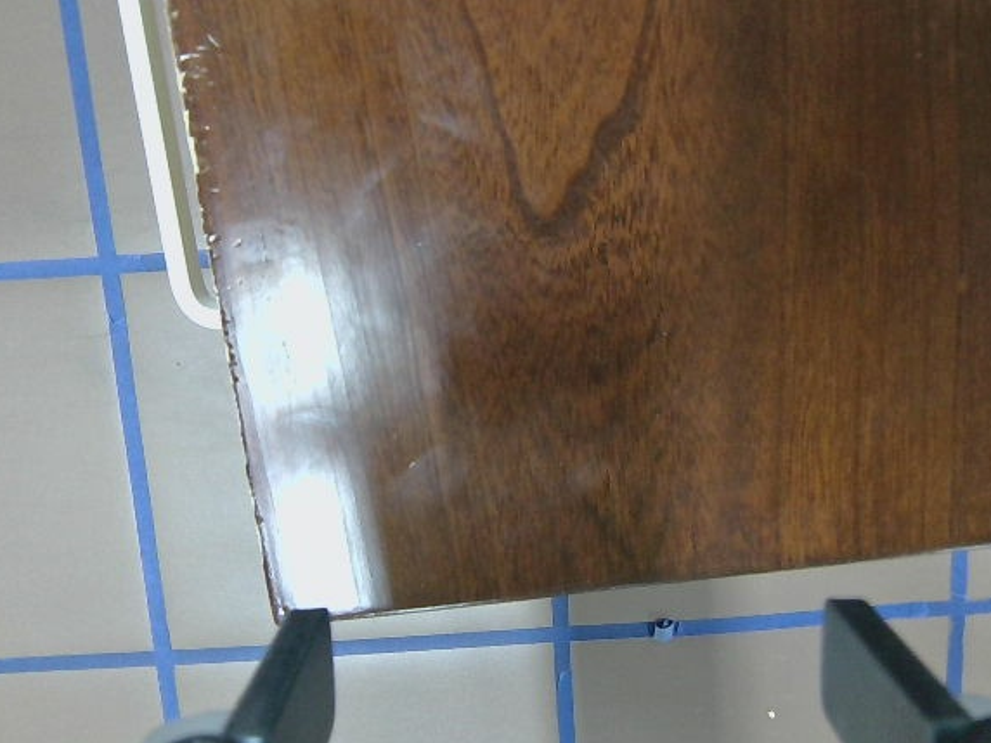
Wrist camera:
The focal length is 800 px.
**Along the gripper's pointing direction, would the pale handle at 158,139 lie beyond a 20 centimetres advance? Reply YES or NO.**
NO

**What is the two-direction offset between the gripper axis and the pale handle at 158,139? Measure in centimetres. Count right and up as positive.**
(-14.1, 11.3)

